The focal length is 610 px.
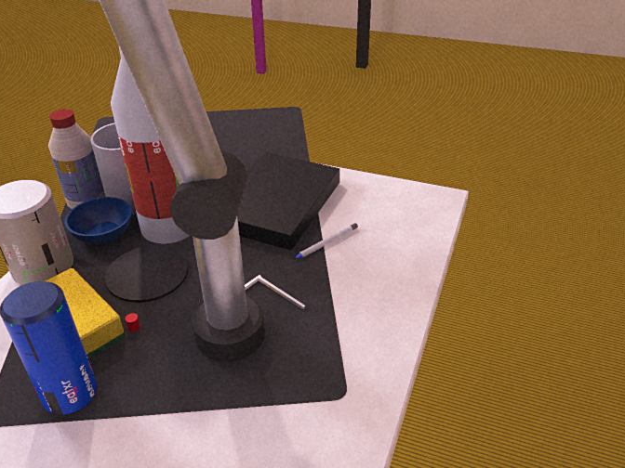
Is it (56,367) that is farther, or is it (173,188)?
(173,188)

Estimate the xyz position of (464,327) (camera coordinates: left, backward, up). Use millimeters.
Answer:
(-444, -1795, -273)

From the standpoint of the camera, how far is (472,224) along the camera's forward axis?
7.145 ft

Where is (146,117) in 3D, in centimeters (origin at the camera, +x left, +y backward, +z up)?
(18.5, -68.0, 13.0)

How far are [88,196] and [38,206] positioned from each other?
0.167 metres

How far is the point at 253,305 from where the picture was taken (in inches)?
25.71

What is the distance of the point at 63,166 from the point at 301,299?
0.371 meters

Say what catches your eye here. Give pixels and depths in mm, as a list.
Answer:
- bottle [73, 159]: 802 mm
- coaster [146, 274]: 740 mm
- bowl [99, 220]: 823 mm
- can [49, 346]: 528 mm

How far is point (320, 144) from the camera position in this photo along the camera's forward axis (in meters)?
2.627

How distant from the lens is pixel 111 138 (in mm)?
841

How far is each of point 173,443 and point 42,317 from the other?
0.168 meters

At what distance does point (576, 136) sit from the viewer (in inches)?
104.42

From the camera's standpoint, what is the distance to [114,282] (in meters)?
0.729

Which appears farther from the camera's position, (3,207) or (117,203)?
(117,203)

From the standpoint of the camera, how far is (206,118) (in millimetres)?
499

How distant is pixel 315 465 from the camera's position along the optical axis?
54.7cm

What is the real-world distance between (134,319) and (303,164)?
0.347m

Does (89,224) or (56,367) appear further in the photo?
(89,224)
